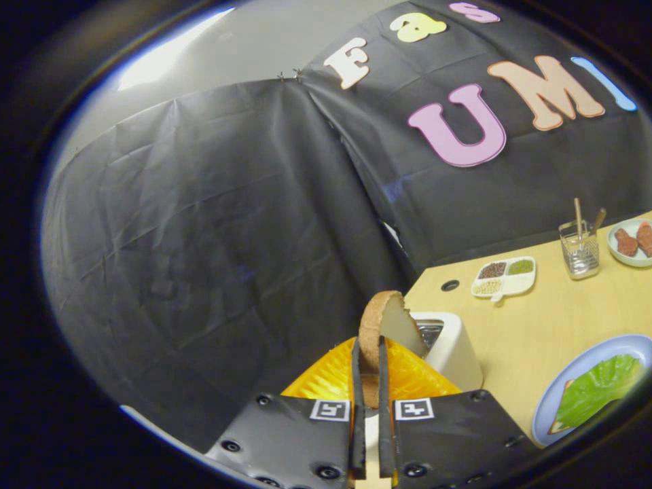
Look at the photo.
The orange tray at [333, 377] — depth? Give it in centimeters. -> 8.8 cm
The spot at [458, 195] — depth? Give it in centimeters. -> 69.4 cm
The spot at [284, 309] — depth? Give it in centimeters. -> 66.9 cm
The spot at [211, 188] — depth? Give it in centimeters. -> 65.2 cm
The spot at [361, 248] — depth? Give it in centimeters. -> 86.6 cm
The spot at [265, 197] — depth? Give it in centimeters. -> 73.9 cm
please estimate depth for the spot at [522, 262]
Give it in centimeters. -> 40.6 cm
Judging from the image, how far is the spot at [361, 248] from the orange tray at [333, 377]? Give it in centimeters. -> 79.2 cm
